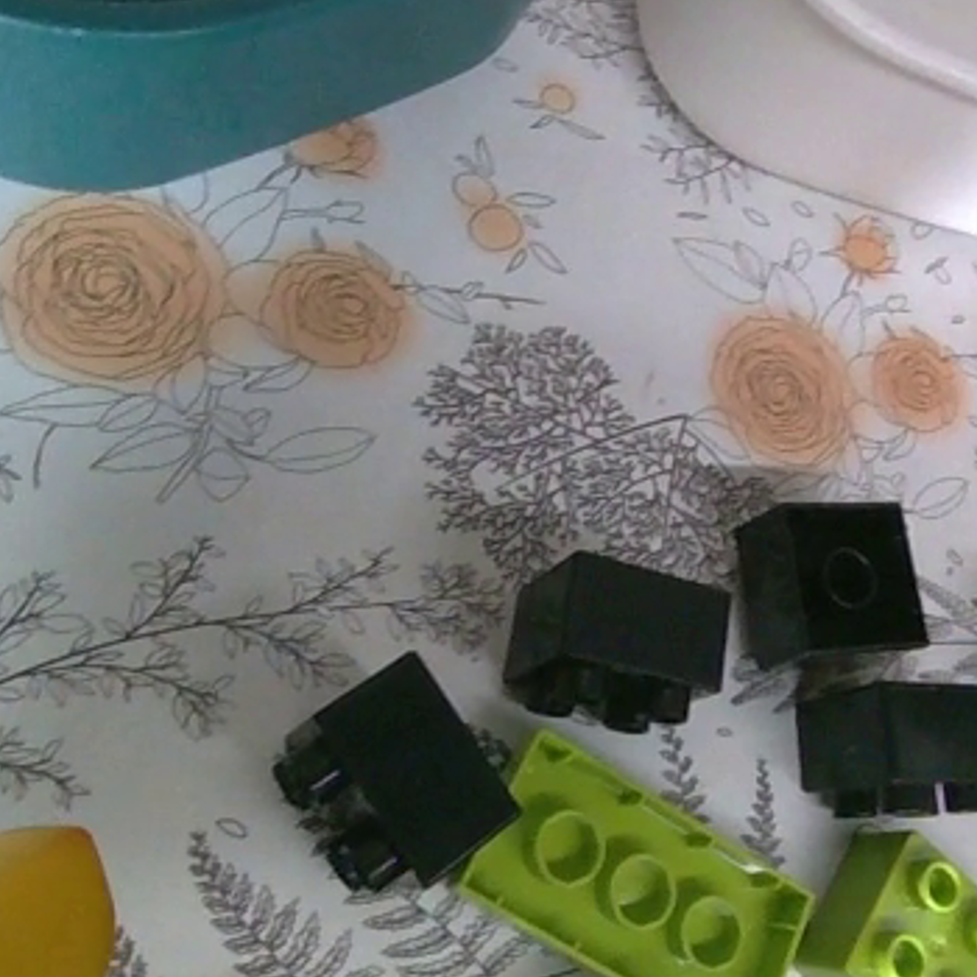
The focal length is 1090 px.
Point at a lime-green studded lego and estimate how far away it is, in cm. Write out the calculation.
Position in the image: (607, 875)
Edge pixels: (596, 973), (690, 818)
Size in the image = sqrt((690 - 596)^2 + (973 - 818)^2) = 181 px
Real size ≈ 3.2 cm
Distance = focal length * real size / size in the image = 1090 * 3.2 / 181 = 19.3 cm
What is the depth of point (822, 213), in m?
0.29
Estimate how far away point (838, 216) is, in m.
0.29
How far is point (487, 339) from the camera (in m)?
0.23
